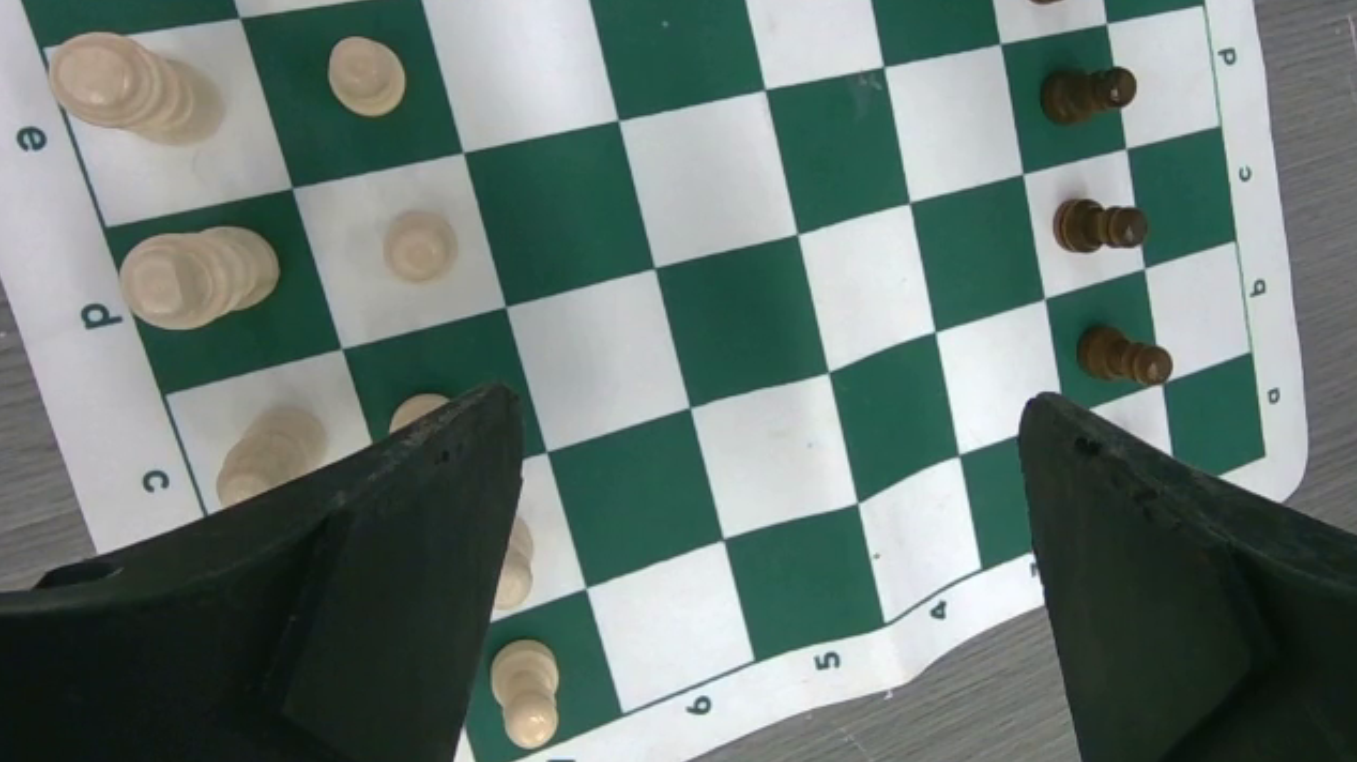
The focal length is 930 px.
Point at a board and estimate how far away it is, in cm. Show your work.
Location: (733, 208)
Opposite edges: (7, 292), (1289, 292)
Size in the image = 1289 - 7 = 1282 px
Actual size ~ 34.5 cm
Distance = focal length * actual size / size in the image = 930 * 34.5 / 1282 = 25.0 cm
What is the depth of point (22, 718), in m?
0.054
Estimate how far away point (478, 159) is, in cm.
21.4
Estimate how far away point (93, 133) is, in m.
0.188
